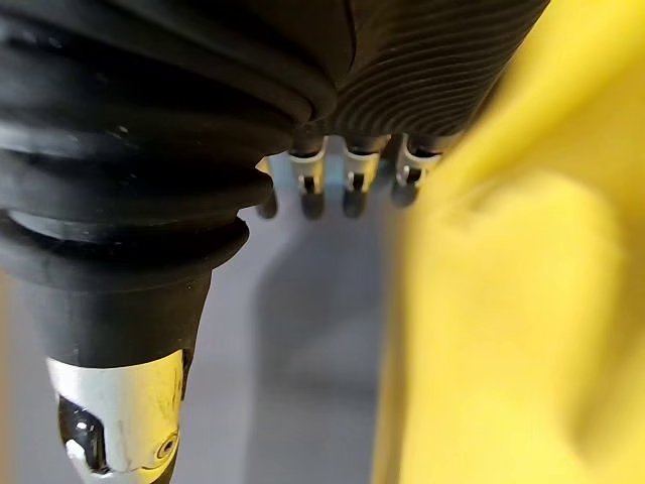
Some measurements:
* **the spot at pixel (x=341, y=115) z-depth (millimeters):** 86
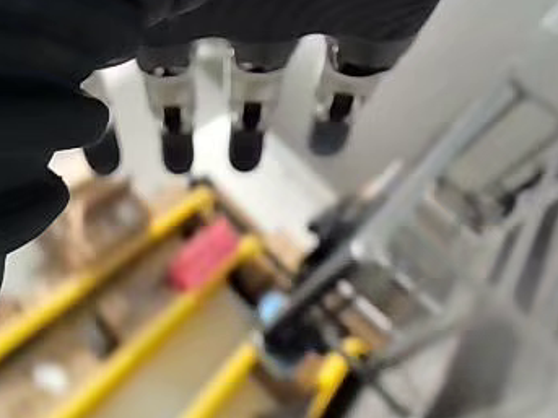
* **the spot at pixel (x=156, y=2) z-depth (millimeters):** 62
